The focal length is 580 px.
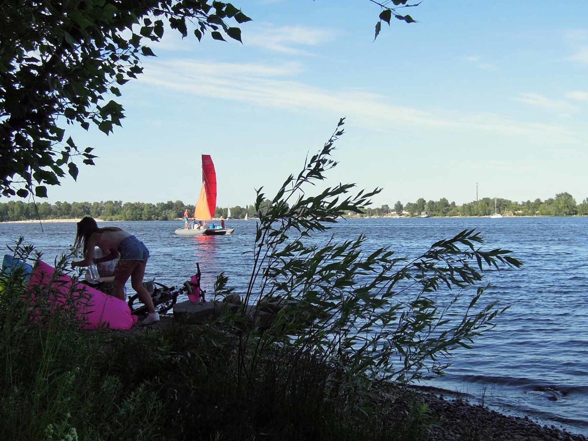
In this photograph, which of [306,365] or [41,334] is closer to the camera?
[41,334]

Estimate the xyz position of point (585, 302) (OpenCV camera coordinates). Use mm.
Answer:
(10153, 2845, 20197)

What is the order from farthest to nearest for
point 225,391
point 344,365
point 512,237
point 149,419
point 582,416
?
point 512,237, point 582,416, point 344,365, point 225,391, point 149,419

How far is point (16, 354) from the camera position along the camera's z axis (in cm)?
320

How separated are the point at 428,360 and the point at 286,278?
6656 mm

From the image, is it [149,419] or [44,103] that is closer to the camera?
[149,419]

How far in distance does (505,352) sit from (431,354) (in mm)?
8511

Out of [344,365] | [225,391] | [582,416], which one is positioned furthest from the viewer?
[582,416]

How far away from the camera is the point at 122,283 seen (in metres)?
9.21

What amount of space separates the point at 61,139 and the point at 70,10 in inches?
52.3

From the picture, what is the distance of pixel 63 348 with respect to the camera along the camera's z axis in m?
3.38

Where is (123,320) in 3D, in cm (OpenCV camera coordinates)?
(-260, 152, 884)

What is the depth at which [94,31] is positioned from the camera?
4.69 meters

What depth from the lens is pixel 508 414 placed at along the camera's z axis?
27.3ft

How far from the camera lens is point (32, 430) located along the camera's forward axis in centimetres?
250

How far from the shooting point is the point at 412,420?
4494 mm

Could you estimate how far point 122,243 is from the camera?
8.93m

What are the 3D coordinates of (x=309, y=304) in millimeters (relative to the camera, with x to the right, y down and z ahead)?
(129, 691, 4773)

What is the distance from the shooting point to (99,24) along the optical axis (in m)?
4.93

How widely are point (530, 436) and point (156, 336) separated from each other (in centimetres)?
505

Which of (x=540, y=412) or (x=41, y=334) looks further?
(x=540, y=412)

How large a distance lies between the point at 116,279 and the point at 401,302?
549 cm

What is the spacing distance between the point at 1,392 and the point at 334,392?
2513 mm
